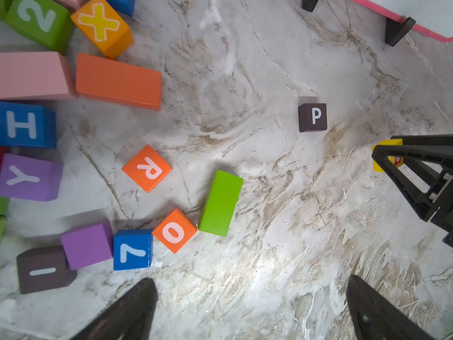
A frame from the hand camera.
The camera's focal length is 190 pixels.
Q: Moving forward 8.8 inches along where it's aimed, does the hand stay short of the green bar located at 220,203? (yes/no)
A: no
Q: How much should the hand move in the plane at right angles to the fingers to point right at the loose blocks located at 24,177? (Unit: inches) No need to be exact. Spell it out.
A: seven inches left / one inch up
Q: Please report the distance between the lens and the loose blocks located at 24,177. (Unit: inches) No need to be exact. Spell it out.
A: six inches
Q: On which side, left or right, of the fingers is the green bar located at 220,203?
A: left
